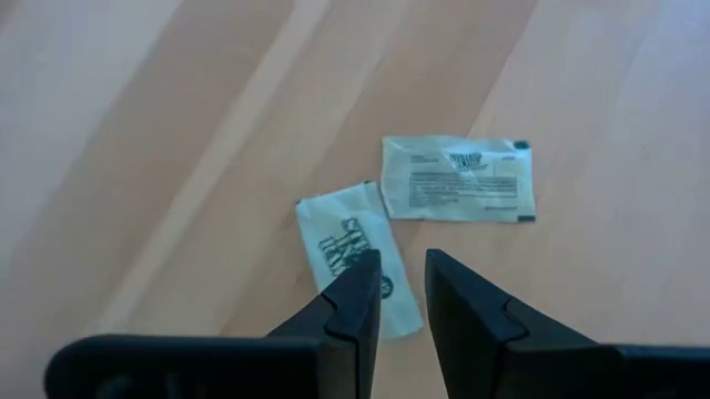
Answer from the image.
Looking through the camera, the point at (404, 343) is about 0.134 meters away.
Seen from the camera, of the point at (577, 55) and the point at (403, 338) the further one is the point at (577, 55).
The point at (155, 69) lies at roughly 0.157 meters from the camera.
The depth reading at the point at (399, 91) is 0.153 meters.
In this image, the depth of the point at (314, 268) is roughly 0.138 meters.
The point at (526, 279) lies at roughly 0.138 meters from the camera.
